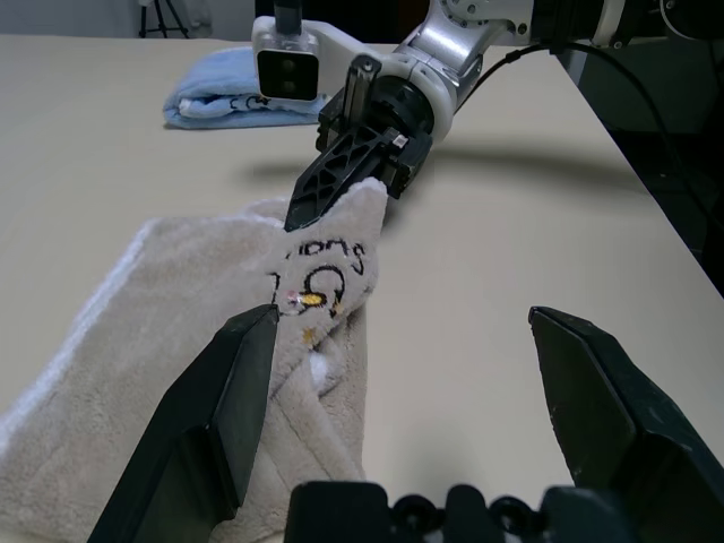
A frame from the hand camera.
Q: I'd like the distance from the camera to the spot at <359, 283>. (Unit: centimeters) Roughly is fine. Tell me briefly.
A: Looking through the camera, the spot at <359, 283> is about 20 cm away.
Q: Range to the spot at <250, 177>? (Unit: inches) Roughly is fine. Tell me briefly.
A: The range from the camera to the spot at <250, 177> is 14 in.
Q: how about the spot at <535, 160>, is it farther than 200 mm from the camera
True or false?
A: true
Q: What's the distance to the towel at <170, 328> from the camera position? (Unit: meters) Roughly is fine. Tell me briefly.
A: The distance from the camera to the towel at <170, 328> is 0.22 m.
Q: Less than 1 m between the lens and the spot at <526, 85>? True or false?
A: true
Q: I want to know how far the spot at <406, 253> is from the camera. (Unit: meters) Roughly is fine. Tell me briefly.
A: Looking through the camera, the spot at <406, 253> is about 0.29 m away.
